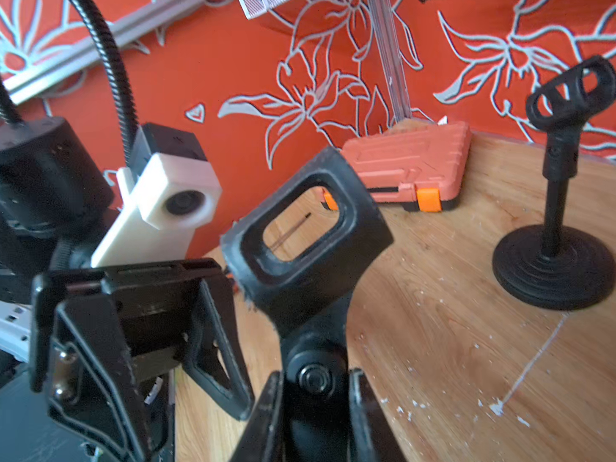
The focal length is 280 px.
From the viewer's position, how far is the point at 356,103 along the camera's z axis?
2.479 feet

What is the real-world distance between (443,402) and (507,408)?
0.184 feet

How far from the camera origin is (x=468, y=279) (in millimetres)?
373

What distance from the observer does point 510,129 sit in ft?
1.794

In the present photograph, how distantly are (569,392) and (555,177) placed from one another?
0.608 ft

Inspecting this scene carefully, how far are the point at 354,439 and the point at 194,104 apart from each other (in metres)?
0.675

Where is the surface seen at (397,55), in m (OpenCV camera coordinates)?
(0.231, -0.418, 0.708)

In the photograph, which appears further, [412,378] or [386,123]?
[386,123]

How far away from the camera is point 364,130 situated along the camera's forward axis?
796 millimetres

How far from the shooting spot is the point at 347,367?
85 millimetres

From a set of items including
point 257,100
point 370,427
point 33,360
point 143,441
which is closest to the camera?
point 370,427

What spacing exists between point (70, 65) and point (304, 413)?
666 mm

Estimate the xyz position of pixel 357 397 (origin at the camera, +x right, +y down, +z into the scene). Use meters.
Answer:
(0.013, 0.040, 0.073)

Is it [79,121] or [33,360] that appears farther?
[79,121]

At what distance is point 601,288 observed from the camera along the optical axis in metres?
0.291

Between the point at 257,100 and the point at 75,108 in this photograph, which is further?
the point at 257,100

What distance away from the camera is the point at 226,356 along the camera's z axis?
6.82 inches

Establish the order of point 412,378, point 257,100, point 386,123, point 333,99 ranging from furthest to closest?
point 386,123, point 333,99, point 257,100, point 412,378

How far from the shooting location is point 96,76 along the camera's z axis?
20.97 inches

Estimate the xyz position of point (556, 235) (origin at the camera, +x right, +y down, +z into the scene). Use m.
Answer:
(0.275, 0.005, 0.304)

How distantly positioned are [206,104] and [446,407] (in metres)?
0.650

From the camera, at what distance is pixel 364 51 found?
70.6 centimetres

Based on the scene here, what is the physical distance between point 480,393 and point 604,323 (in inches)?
5.61
